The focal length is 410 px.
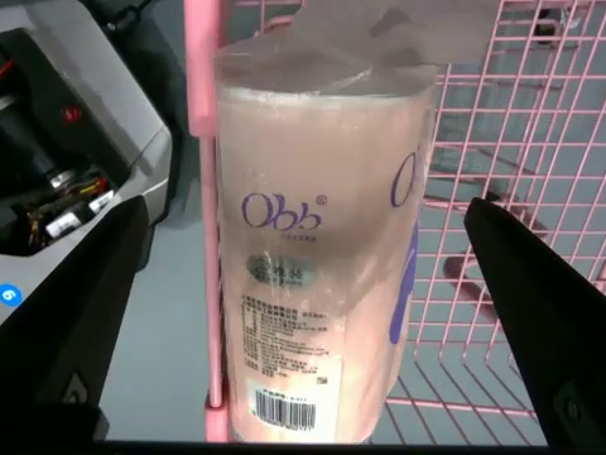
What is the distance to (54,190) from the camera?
663 millimetres

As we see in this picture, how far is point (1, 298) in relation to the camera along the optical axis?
2.451 ft

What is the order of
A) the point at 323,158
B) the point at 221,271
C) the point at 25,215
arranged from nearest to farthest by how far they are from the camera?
1. the point at 323,158
2. the point at 221,271
3. the point at 25,215

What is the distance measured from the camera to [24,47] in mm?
563

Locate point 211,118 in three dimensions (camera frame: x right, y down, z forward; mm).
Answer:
(-34, -40, 151)

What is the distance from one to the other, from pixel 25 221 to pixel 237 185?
79.0 cm

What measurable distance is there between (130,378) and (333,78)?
40.84 inches

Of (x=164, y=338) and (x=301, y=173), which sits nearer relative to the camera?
(x=301, y=173)

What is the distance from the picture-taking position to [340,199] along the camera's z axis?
13.5 centimetres

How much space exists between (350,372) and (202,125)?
113 millimetres

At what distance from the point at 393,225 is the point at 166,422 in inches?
43.86

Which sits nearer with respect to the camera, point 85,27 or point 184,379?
point 85,27

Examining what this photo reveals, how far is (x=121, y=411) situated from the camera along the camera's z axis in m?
1.047

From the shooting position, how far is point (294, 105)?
0.121m

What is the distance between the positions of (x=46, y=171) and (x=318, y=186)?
25.89 inches

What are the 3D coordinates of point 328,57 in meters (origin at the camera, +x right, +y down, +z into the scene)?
(0.008, -0.053, 0.132)

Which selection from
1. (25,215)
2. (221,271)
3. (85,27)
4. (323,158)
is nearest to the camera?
(323,158)

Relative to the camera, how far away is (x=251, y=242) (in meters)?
0.148

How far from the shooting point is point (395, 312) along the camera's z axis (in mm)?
183

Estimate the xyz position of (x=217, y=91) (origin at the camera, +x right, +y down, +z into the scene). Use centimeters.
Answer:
(-2.8, -4.3, 13.2)

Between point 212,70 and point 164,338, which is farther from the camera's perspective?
point 164,338

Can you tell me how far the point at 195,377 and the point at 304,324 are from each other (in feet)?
3.026

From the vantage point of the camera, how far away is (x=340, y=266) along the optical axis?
148 mm
